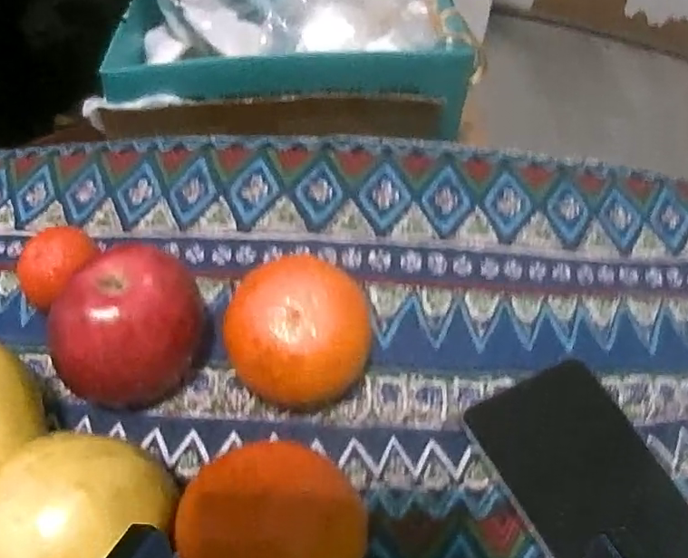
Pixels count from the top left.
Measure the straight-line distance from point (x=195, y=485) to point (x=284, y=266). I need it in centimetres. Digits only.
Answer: 9.7
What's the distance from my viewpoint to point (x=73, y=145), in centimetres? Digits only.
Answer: 33.7
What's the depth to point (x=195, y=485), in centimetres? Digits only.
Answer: 17.8
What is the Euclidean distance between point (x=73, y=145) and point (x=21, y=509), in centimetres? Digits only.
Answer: 25.9
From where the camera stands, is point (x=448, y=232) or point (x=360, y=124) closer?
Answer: point (x=448, y=232)
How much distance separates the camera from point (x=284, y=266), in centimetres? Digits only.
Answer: 23.4
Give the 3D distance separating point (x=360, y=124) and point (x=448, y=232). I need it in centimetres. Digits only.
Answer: 26.4
